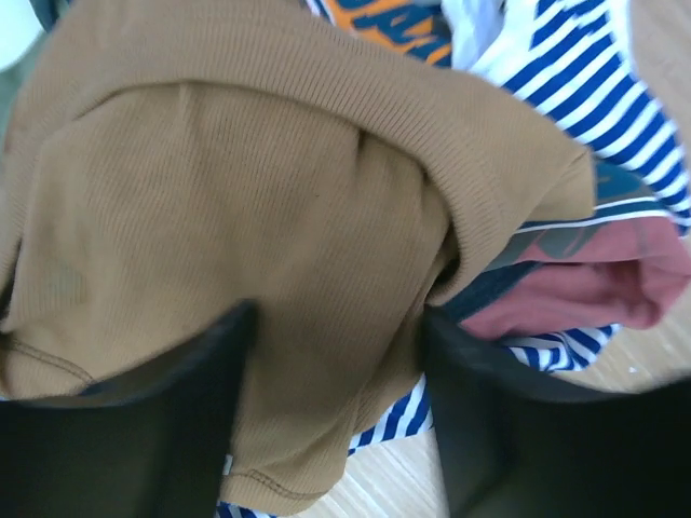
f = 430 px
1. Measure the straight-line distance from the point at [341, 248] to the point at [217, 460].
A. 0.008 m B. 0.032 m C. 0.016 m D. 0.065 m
D
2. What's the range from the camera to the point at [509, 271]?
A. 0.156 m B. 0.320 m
A
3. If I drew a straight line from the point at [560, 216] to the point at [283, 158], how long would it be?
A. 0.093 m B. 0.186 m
A
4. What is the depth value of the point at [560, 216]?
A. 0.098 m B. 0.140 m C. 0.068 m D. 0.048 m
B
